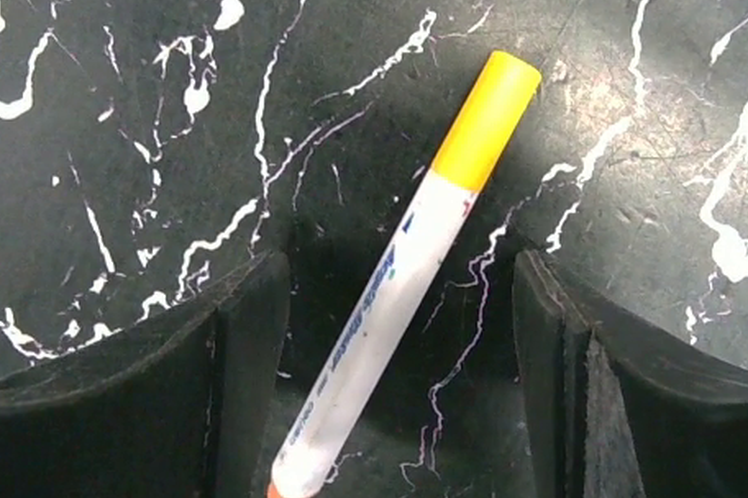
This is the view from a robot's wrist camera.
The lateral correction needed for the white marker seen at (491, 113) is to the right.
The white marker seen at (491, 113) has a depth from the camera of 6 inches.
